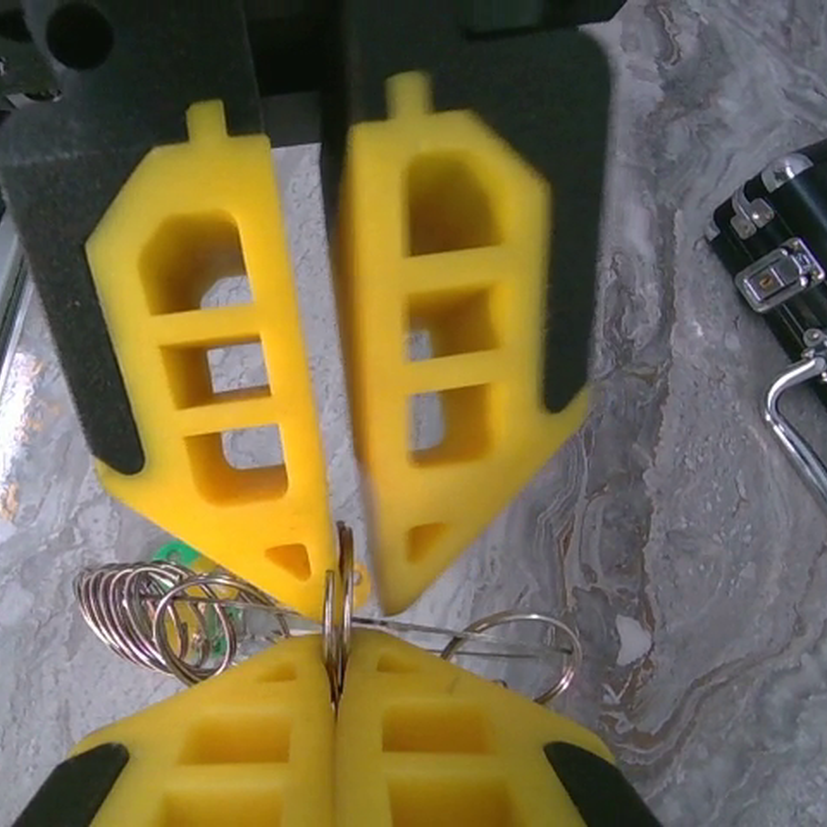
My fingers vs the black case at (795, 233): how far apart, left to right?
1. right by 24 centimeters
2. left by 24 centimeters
1
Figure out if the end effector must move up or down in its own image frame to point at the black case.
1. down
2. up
2
